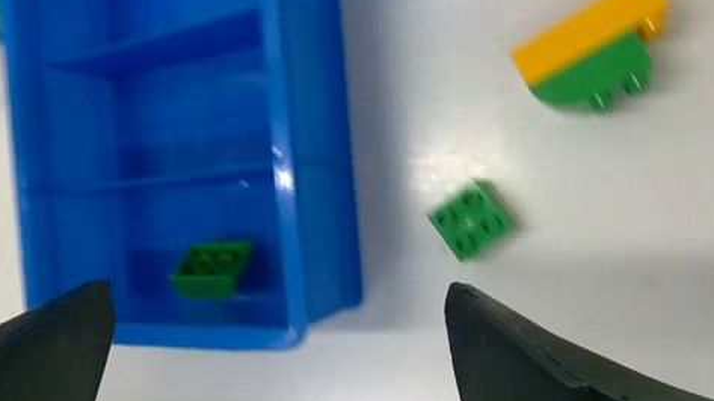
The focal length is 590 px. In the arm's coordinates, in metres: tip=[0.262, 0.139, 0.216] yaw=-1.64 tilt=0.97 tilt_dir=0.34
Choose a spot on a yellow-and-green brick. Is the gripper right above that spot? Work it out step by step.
Yellow-and-green brick: at (590, 56)
Going straight down, the gripper lands at: (467, 257)
Gap right in the picture ≈ 0.059 m
Gap up in the picture ≈ 0.091 m
Picture right, in the arm's axes = (cos(yaw), sin(yaw)) = (cos(-1.64), sin(-1.64)) = (-0.069, -0.998)
Picture up, in the arm's axes = (-sin(yaw), cos(yaw)) = (0.998, -0.069)
Move = gap right · picture right + gap up · picture up = 0.059 · (-0.069, -0.998) + 0.091 · (0.998, -0.069) = (0.087, -0.065) m
Goal = tip + move = (0.262, 0.139) + (0.087, -0.065) = (0.349, 0.074) m
Distance to move = √(0.087² + (-0.065)²) = 0.109 m
Lined up (within 0.02 m)? 0.109 ≥ 0.02, so no
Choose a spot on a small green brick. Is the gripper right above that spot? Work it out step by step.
Small green brick: at (470, 219)
Going straight down, the gripper lands at: (467, 257)
Gap right in the picture ≈ 0.002 m
Gap up in the picture ≈ 0.019 m
Picture right, in the arm's axes = (cos(yaw), sin(yaw)) = (cos(-1.64), sin(-1.64)) = (-0.069, -0.998)
Picture up, in the arm's axes = (-sin(yaw), cos(yaw)) = (0.998, -0.069)
Move = gap right · picture right + gap up · picture up = 0.002 · (-0.069, -0.998) + 0.019 · (0.998, -0.069) = (0.019, -0.003) m
Goal = tip + move = (0.262, 0.139) + (0.019, -0.003) = (0.281, 0.136) m
Distance to move = √(0.019² + (-0.003)²) = 0.019 m
Lined up (within 0.02 m)? 0.019 < 0.02, so yes
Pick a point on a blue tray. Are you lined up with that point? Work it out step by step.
Blue tray: at (171, 3)
Going straight down, the gripper lands at: (467, 257)
Gap right in the picture ≈ -0.200 m
Gap up in the picture ≈ 0.166 m
Picture right, in the arm's axes = (cos(yaw), sin(yaw)) = (cos(-1.64), sin(-1.64)) = (-0.069, -0.998)
Picture up, in the arm's axes = (-sin(yaw), cos(yaw)) = (0.998, -0.069)
Move = gap right · picture right + gap up · picture up = -0.200 · (-0.069, -0.998) + 0.166 · (0.998, -0.069) = (0.179, 0.188) m
Goal = tip + move = (0.262, 0.139) + (0.179, 0.188) = (0.441, 0.327) m
Distance to move = √(0.179² + 0.188²) = 0.260 m
Lined up (within 0.02 m)? 0.260 ≥ 0.02, so no
